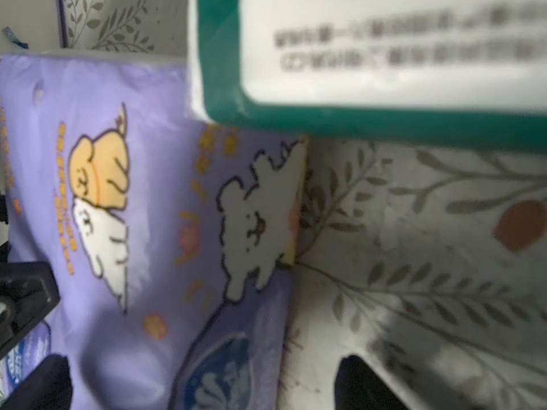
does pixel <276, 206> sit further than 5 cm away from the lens Yes
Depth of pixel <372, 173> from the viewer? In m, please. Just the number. 0.104
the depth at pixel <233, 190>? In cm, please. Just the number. 8.0
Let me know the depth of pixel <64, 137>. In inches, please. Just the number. 3.4
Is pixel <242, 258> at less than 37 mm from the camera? No
